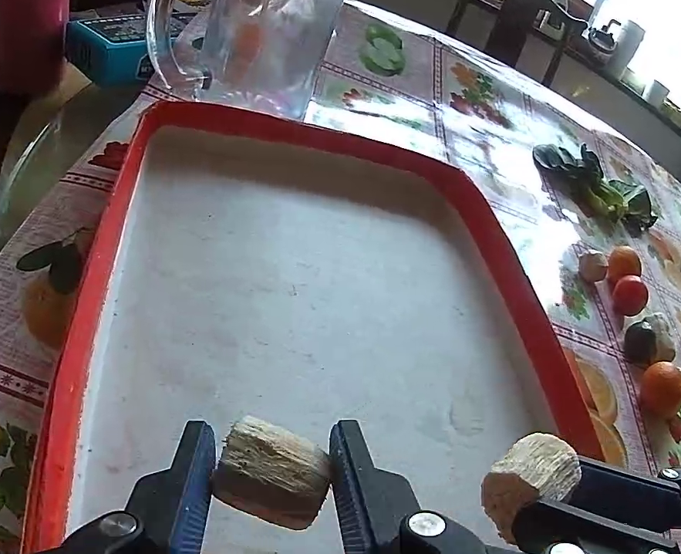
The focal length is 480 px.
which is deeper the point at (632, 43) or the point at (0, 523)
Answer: the point at (632, 43)
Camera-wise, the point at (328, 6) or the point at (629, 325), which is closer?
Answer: the point at (328, 6)
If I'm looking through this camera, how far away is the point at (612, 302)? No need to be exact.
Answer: around 14 inches
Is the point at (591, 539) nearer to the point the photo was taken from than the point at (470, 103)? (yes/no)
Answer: yes
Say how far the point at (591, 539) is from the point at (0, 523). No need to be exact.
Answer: around 7 inches
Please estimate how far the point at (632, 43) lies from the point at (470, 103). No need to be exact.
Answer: around 61 inches
